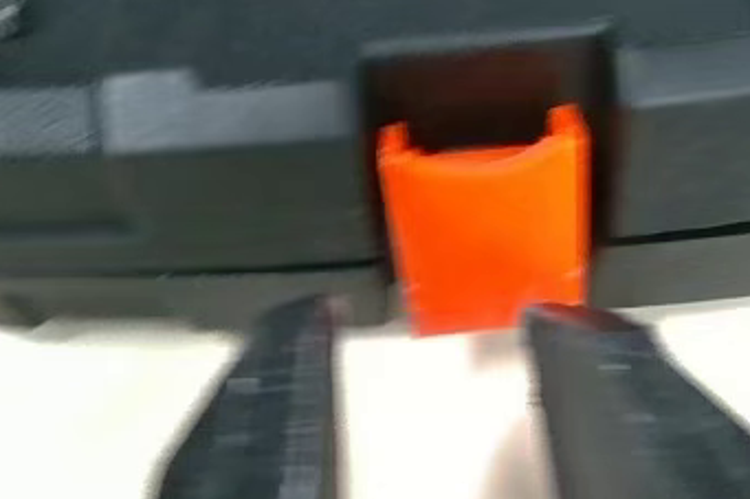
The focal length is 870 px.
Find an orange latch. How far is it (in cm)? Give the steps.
Position in the image: (489, 225)
Edges: (392, 233), (588, 211)
Span in the image = sqrt((588 - 392)**2 + (233 - 211)**2) = 197 px
Real span ~ 3.0 cm
Distance = focal length * real span / span in the image = 870 * 3.0 / 197 = 13.2 cm
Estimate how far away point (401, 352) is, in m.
0.16
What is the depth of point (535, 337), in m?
0.12
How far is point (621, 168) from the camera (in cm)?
12.5
